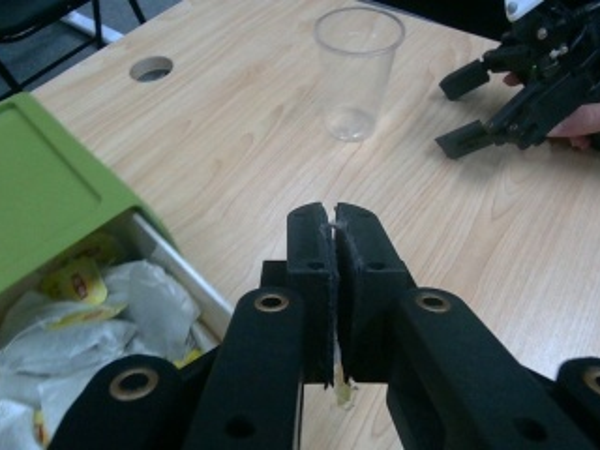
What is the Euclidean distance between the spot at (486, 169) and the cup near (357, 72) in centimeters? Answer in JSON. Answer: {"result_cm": 14.1}
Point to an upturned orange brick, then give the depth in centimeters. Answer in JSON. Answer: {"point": null, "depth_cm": null}
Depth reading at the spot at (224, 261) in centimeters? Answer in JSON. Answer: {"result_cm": 30.5}
